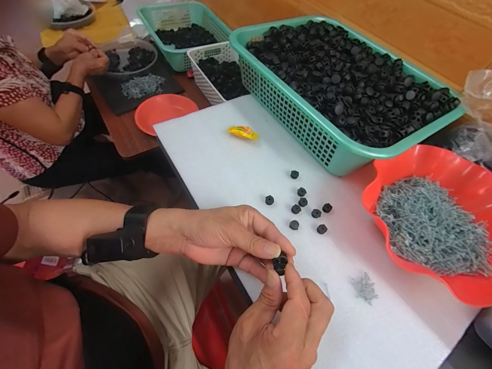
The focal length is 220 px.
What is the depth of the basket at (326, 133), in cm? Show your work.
Opposite edges: (230, 37), (464, 113)
Physical size: about 49.9 cm
Size in pixels = sqrt((464 - 230)^2 + (113 - 37)^2) = 246 px
Distance = focal length * physical size / size in pixels = 220 * 49.9 / 246 = 44.6 cm
